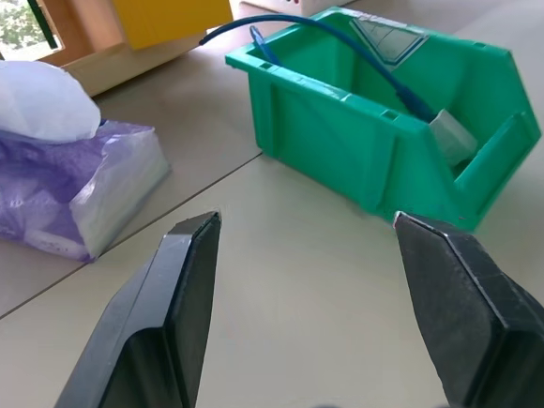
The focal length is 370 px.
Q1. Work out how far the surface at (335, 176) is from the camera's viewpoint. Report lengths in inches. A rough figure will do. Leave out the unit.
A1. 10

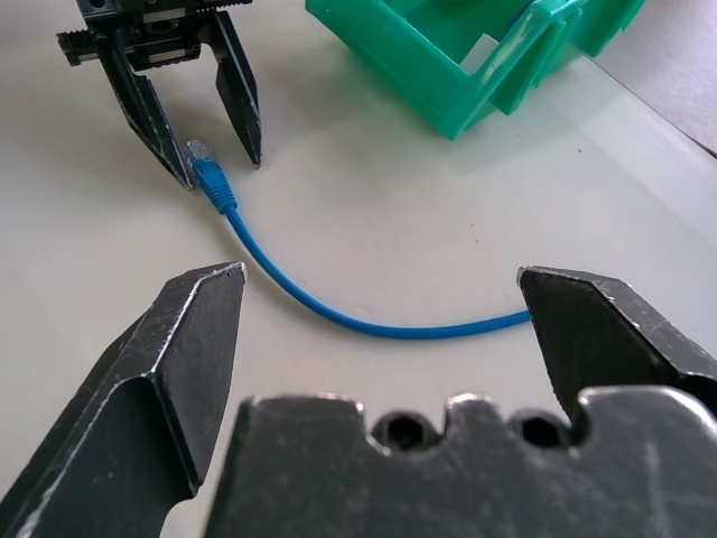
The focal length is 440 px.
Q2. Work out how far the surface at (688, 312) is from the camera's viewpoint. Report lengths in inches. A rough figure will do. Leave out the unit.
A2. 8

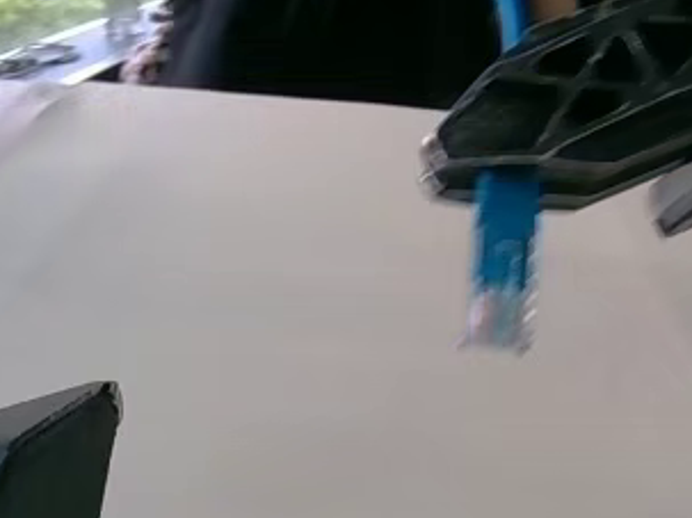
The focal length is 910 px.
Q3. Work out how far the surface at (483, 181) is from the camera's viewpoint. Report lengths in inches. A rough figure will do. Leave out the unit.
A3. 6

